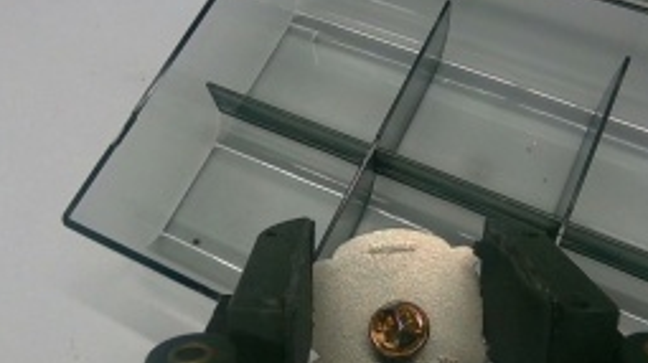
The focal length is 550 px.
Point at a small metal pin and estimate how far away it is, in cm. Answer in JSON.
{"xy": [400, 321], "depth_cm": 9.7}
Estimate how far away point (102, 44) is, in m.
0.222
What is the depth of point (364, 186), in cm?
17.1
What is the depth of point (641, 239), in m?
0.170
